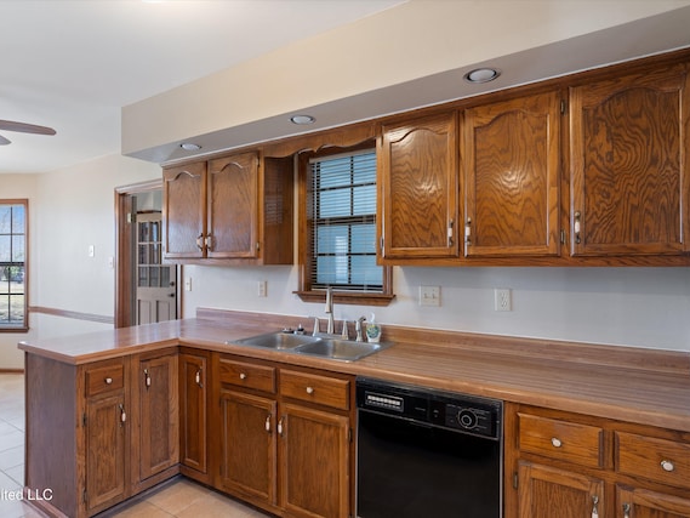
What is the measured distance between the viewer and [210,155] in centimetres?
293

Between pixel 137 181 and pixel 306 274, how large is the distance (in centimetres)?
235

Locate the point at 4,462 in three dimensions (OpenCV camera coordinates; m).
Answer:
(-2.43, 1.45, 2.90)

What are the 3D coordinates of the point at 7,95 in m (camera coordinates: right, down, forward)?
(-2.26, -1.10, 2.73)

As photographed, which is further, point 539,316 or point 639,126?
point 539,316

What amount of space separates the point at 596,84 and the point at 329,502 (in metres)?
2.19

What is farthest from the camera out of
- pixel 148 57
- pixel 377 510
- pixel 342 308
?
pixel 342 308

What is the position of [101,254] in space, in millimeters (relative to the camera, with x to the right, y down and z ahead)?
(-2680, -53, 4499)

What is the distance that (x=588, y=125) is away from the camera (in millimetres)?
1699

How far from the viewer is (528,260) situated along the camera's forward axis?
183cm

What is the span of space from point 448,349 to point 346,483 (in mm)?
848

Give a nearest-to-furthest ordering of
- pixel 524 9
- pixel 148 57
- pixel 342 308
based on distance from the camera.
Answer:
1. pixel 524 9
2. pixel 148 57
3. pixel 342 308

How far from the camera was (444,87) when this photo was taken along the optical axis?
1.86m

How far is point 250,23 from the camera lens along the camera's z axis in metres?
1.95

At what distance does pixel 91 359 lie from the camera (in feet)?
6.98

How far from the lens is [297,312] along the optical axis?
2911 millimetres

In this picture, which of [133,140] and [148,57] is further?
[133,140]

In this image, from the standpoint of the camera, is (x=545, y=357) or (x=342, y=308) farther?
(x=342, y=308)

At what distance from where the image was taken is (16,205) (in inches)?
208

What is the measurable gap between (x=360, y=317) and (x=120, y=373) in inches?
55.5

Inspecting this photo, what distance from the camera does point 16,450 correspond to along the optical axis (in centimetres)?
309

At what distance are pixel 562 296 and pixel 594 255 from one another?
0.40m

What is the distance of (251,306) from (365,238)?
1.08 metres
